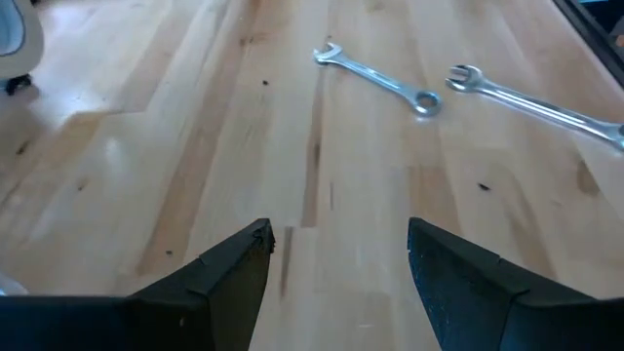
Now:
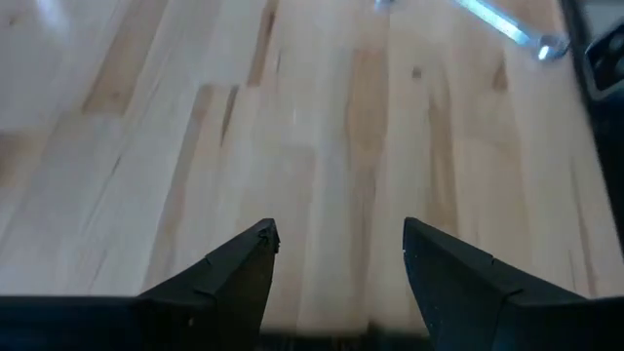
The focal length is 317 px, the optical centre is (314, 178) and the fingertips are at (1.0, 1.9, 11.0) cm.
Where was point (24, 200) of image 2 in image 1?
out of view
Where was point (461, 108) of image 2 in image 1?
[550, 221]
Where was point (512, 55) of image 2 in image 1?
[589, 151]
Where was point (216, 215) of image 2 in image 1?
out of view
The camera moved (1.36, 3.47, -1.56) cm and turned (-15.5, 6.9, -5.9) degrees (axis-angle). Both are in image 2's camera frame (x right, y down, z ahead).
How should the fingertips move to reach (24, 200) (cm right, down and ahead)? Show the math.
Same point in image 1: out of view, so can't triangulate
Depth ≈ 18.8 cm
Right of the camera ≈ -17.4 cm
Down from the camera ≈ 1.3 cm
From the fingertips = (right, down, depth) − fingertips = (-17.4, 1.3, 18.8) − (1.0, 1.9, 11.0) = (-18.4, -0.6, 7.8) cm
Between the fingers? no
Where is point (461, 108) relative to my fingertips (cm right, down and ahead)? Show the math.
Same point in image 1: (550, 221)
Lens distortion: small
With the camera's turn undone = (550, 221) rotated by (15.5, -6.9, 5.9) degrees = (493, 155)
Shift in y = 155 − 108 = 47 px
Pixels from centre = 155 − 178 = -23 px
Depth = (focal length × move down − pixels from centre × move ahead) / shift = (317 × 3.47 − (-23) × (-1.56)) / 47 = (1099.99 − 35.88) / 47 = 1064.11 / 47 = 22.6 cm
Right of the camera = (x − centre x) × depth / focal length = (461 − 314) × 22.6 / 317 = 10.5 cm
Down from the camera = (y − centre y) × depth / focal length = (108 − 178) × 22.6 / 317 = -5.0 cm
From the fingertips = (right, down, depth) − fingertips = (10.5, -5.0, 22.6) − (1.0, 1.9, 11.0) = (9.5, -6.9, 11.6) cm
Between the fingers? no
